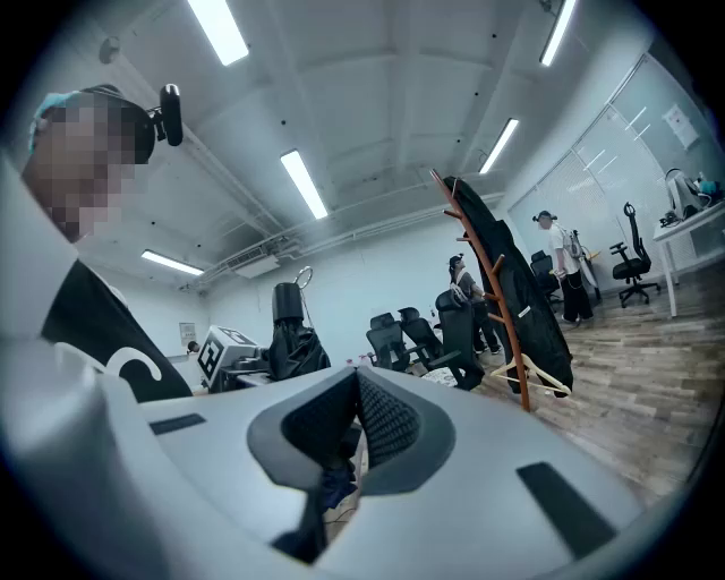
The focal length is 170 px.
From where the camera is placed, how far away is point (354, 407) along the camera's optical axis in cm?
9.8

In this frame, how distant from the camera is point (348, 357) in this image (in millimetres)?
3381

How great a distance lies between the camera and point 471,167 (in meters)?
3.284

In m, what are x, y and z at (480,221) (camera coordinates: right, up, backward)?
(0.539, 0.299, -0.658)

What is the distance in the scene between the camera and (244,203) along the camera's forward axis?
2.466 metres

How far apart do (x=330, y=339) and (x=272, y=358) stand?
3.504m

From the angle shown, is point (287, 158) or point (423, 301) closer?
point (287, 158)

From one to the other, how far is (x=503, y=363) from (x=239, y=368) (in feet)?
9.026

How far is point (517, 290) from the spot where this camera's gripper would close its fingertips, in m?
0.778

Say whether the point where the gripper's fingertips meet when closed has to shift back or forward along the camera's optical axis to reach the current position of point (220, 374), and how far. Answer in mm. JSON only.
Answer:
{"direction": "forward", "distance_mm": 56}

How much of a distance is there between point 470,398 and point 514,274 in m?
0.768

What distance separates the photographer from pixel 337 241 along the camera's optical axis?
3.451 metres

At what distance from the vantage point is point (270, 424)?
47 millimetres

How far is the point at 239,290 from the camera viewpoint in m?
3.919

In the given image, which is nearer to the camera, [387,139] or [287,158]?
[287,158]

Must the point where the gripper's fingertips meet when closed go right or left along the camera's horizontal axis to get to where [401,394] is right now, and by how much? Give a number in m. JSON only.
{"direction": "right", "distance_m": 0.026}

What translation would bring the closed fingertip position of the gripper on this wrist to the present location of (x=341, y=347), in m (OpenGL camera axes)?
(-0.420, -1.198, -3.336)

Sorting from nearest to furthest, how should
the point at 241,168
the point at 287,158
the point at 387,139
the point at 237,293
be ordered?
1. the point at 287,158
2. the point at 241,168
3. the point at 387,139
4. the point at 237,293

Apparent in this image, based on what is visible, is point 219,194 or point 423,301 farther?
point 423,301

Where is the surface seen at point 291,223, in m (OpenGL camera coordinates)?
(-1.549, 1.402, -3.493)

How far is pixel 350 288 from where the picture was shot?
3670 mm

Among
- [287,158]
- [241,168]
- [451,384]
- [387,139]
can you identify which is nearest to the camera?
[451,384]

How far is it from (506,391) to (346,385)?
207.7cm

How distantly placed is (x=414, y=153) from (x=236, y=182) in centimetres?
329.0

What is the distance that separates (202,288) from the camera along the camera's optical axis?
3830mm

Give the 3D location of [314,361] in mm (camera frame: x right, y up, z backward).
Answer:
(-56, -89, -190)

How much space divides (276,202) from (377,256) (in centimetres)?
233.9
